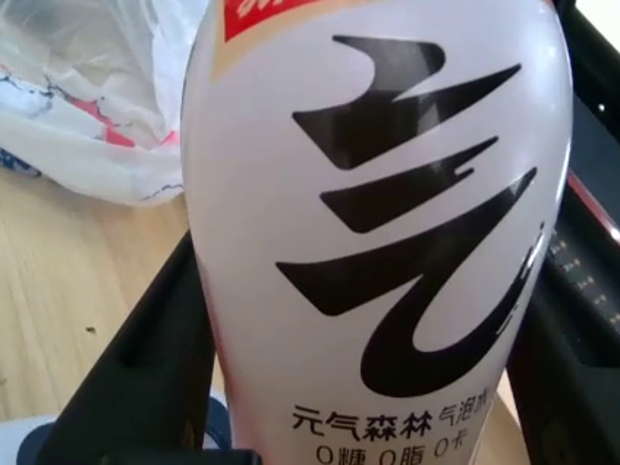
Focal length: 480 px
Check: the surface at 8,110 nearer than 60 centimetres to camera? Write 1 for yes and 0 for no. 1
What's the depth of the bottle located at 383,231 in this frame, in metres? Approx. 0.067 metres
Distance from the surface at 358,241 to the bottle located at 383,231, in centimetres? Approx. 0.4 centimetres
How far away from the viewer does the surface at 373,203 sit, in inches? Approx. 2.6 inches
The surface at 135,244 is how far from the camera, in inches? Approx. 14.0 inches
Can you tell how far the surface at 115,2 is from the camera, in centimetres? Approx. 41.0 centimetres
